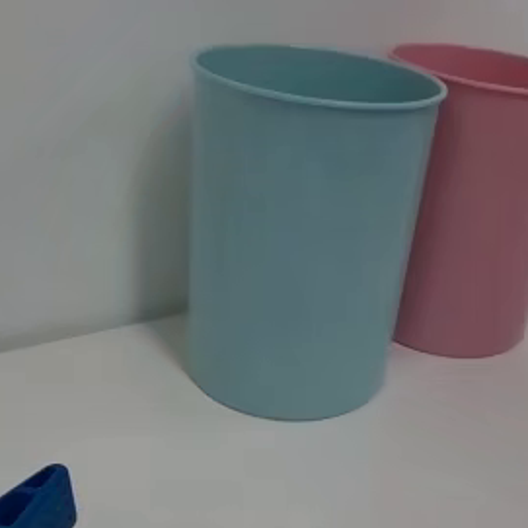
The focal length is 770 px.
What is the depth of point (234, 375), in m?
0.502
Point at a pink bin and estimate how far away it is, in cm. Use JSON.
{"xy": [486, 195], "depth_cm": 55.6}
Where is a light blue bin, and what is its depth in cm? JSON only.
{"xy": [308, 223], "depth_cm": 44.7}
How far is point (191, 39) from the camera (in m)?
0.540
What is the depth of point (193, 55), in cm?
48.8
